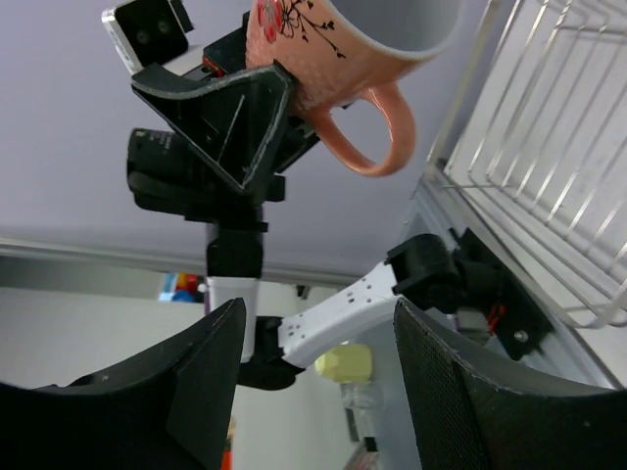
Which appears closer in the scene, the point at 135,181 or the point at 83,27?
the point at 135,181

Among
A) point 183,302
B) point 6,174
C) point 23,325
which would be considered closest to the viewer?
point 6,174

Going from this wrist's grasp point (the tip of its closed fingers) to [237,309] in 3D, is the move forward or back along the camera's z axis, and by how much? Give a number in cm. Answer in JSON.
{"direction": "back", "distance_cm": 2.4}

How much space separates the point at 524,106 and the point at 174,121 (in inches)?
18.70

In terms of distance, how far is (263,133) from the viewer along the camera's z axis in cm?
19.5

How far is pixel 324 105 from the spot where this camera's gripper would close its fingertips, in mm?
83

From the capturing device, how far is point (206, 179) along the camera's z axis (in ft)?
1.019

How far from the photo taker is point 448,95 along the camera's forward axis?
64.8 cm

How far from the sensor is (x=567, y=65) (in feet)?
1.491

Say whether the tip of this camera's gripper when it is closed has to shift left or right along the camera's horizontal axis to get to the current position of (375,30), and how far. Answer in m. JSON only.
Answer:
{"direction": "right", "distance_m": 0.022}

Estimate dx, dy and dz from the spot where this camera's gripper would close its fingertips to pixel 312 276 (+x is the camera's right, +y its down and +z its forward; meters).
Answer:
(-0.019, 0.060, 0.695)

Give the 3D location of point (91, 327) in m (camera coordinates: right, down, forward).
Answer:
(-1.453, 0.546, 2.412)

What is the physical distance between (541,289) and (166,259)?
0.622 metres

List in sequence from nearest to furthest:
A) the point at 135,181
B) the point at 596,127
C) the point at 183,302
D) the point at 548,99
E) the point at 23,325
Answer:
1. the point at 135,181
2. the point at 596,127
3. the point at 548,99
4. the point at 23,325
5. the point at 183,302

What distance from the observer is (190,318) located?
261.2cm

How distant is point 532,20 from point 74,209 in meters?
0.771

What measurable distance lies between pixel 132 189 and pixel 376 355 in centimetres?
66.2

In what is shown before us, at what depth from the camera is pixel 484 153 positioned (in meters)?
0.585

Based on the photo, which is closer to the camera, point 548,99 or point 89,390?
point 89,390

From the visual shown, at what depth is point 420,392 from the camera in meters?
0.101

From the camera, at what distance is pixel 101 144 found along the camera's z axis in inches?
23.68

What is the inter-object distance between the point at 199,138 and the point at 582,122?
1.388 feet

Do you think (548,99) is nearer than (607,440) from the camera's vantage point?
No

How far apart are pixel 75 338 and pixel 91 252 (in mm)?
2035

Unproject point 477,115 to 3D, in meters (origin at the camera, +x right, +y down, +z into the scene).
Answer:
(0.250, -0.202, 0.612)

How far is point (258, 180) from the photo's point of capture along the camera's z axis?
0.220 meters

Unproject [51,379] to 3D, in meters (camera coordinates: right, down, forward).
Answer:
(-1.476, 0.756, 2.081)
